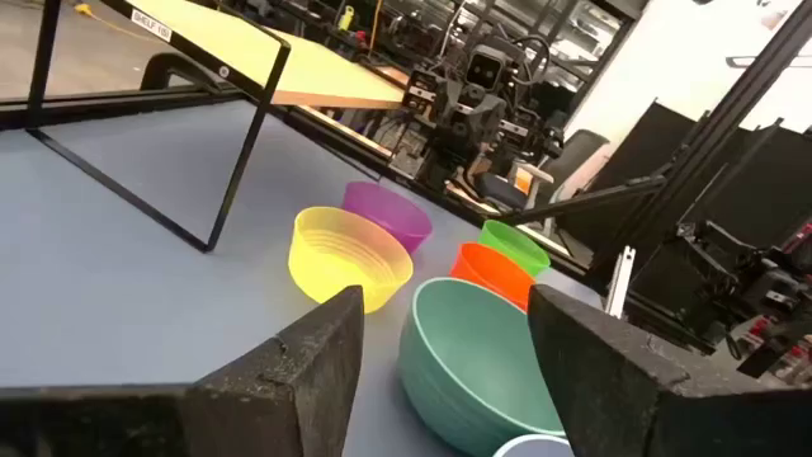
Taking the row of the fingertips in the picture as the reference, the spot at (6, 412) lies below it.
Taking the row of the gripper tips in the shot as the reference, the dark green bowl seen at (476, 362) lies below it.
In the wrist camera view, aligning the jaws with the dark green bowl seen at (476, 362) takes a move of 0.053 m right and 0.196 m down.
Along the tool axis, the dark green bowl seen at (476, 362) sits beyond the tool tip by 0.230 m.
